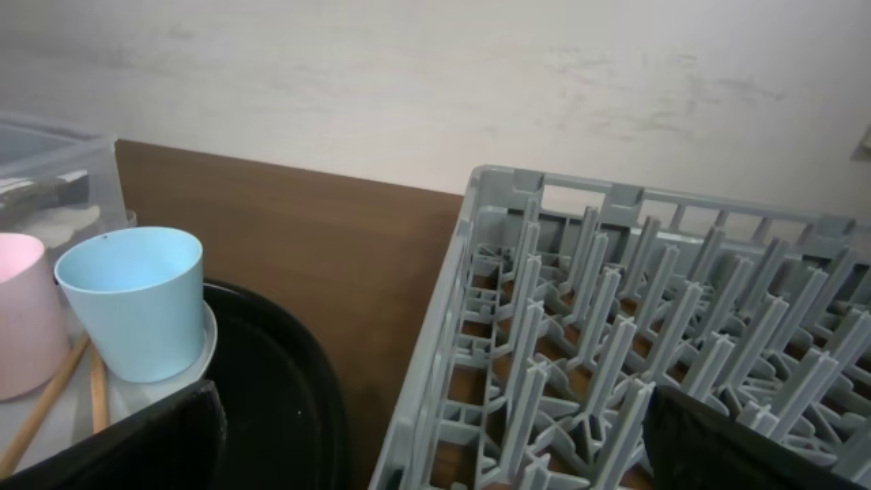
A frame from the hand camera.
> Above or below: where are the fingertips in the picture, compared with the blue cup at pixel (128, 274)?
below
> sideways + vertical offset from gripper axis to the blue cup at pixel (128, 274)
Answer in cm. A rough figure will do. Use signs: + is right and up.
-20, -7
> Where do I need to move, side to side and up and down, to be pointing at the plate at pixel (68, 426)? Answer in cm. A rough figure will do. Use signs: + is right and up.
-22, -14
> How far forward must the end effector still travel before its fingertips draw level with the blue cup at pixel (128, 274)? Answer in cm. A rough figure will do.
18
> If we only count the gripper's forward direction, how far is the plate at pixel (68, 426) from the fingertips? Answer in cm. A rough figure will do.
12
